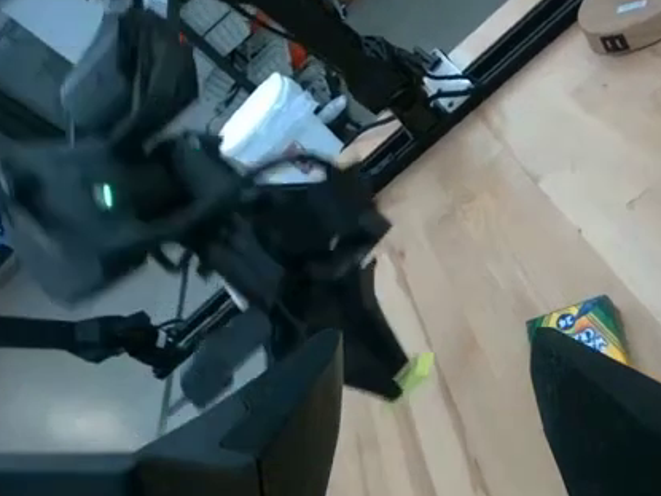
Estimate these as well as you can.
- Let me know the depth of the surface at (x=83, y=228). Tell me briefly.
- Close to 25.5 cm.
- What's the camera's distance to the surface at (x=532, y=78)? Tell me briefly.
- Somewhere near 65.3 cm.
- Less than 100 cm between the lens and the surface at (x=641, y=99)? Return a boolean.
- True
- how far is the surface at (x=563, y=248) from the surface at (x=182, y=305) in real life
Tell me briefly.
- Somewhere around 306.6 cm.
